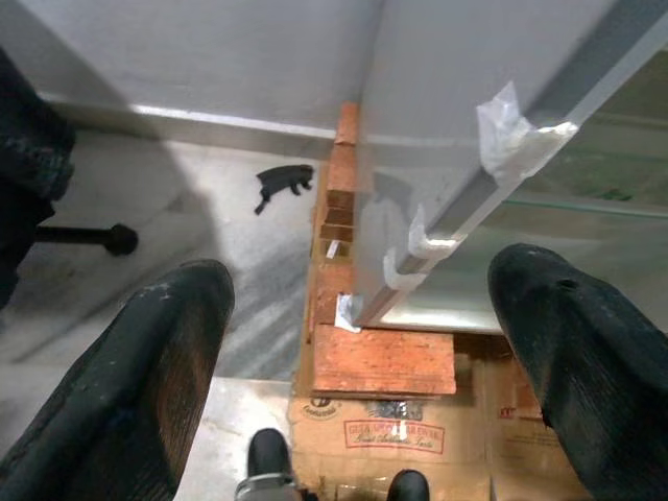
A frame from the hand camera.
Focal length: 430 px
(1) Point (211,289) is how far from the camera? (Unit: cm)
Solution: 8.8 centimeters
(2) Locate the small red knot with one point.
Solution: not in the image
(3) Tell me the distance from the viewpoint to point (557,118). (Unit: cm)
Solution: 17.5 centimeters
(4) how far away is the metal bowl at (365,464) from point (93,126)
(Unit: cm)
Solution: no metal bowl visible
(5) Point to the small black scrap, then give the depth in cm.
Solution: (281,184), 88.0 centimeters
